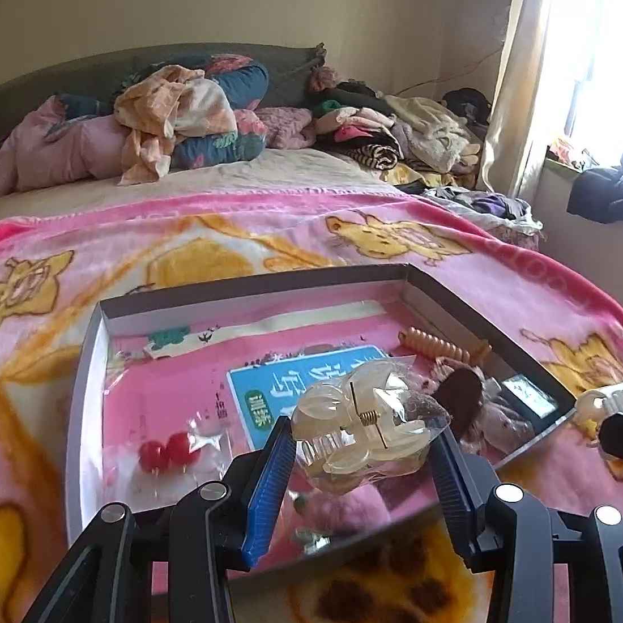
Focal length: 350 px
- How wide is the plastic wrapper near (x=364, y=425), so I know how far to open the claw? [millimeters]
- Around 47 mm.
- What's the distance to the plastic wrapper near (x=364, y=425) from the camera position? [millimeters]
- Around 99 mm.
